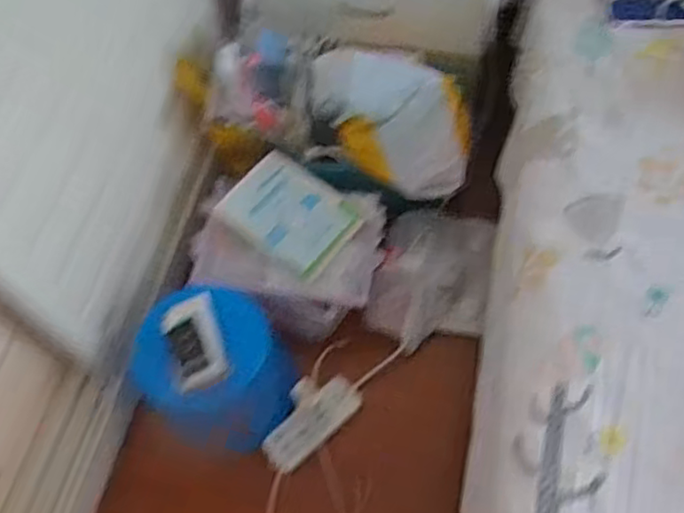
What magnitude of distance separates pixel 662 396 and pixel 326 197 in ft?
2.191

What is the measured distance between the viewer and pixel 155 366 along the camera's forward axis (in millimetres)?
1210

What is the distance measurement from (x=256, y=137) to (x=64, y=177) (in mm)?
393

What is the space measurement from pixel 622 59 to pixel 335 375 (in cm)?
75.9

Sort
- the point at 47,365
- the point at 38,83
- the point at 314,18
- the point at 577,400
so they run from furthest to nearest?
the point at 314,18
the point at 47,365
the point at 38,83
the point at 577,400

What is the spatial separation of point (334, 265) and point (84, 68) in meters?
0.535

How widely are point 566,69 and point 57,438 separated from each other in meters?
1.109

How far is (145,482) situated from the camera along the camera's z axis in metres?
1.346

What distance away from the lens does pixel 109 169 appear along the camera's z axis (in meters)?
1.126

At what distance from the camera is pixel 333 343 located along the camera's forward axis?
4.152 ft

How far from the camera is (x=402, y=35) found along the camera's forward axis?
4.279ft

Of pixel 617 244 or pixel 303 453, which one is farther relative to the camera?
pixel 303 453

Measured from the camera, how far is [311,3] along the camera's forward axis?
51.53 inches

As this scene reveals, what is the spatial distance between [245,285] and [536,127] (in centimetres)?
59.9

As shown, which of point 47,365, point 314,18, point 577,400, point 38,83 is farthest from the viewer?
point 314,18

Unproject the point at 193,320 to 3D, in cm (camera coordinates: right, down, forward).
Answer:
(-24.6, 10.7, 110.2)

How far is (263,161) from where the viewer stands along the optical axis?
1316mm

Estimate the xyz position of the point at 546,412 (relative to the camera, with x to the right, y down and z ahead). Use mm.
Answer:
(256, 196, 814)

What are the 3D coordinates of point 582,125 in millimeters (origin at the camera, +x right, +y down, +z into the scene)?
(371, -202, 998)

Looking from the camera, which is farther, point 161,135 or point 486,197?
point 486,197

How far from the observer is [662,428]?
0.789 metres

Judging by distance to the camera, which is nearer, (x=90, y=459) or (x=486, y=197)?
(x=90, y=459)

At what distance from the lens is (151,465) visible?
134.8 cm
